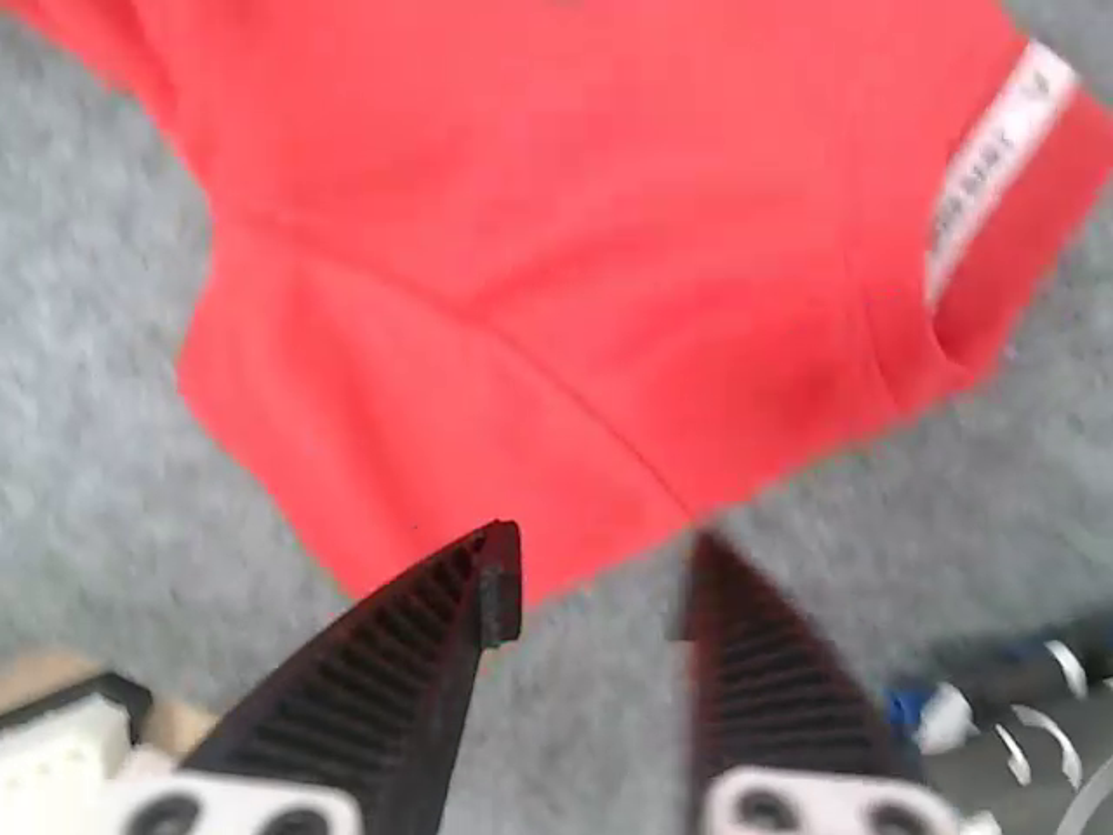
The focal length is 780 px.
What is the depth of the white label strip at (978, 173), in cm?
18.6
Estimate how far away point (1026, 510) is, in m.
0.225
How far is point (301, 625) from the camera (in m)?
0.225
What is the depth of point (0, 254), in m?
0.186
